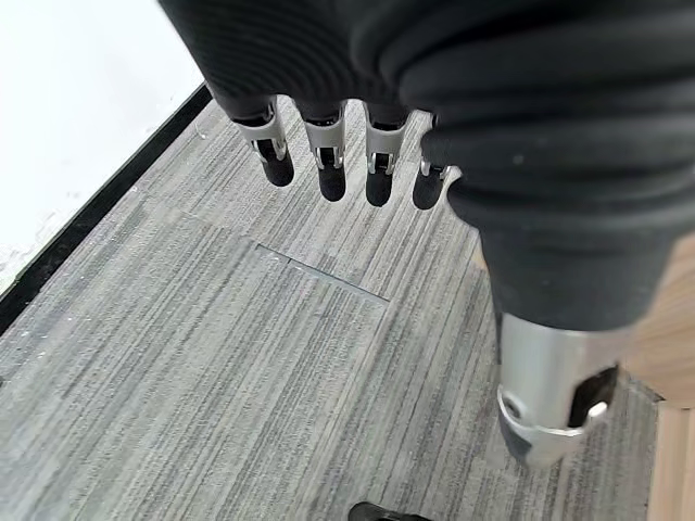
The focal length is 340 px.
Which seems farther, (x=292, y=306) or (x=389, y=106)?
(x=292, y=306)

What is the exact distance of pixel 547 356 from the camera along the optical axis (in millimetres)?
68

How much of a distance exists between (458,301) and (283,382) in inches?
14.73

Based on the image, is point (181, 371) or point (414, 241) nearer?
point (181, 371)

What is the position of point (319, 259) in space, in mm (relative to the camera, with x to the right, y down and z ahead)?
(-75, -41, 721)

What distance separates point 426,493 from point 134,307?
2.053 ft

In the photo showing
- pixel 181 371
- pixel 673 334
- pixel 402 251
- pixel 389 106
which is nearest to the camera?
pixel 389 106

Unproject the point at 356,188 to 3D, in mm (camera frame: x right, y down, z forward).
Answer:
(3, -215, 801)

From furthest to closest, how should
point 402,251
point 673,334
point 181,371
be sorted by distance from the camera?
point 402,251 > point 181,371 > point 673,334

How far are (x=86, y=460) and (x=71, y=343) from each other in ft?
0.695

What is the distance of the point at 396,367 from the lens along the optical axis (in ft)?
2.078

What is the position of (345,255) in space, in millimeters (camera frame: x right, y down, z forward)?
(-20, -51, 727)

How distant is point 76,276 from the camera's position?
2.259 ft

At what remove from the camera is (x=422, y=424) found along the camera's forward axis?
593mm

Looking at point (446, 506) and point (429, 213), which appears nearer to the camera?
point (446, 506)

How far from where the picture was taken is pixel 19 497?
530 mm

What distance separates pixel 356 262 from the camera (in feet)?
2.366

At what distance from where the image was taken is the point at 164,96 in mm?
803

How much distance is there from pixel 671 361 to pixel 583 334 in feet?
2.136

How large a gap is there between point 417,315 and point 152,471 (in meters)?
0.525

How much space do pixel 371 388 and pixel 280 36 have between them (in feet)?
1.971

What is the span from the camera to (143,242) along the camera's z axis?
724 mm

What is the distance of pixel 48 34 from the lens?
1.820ft
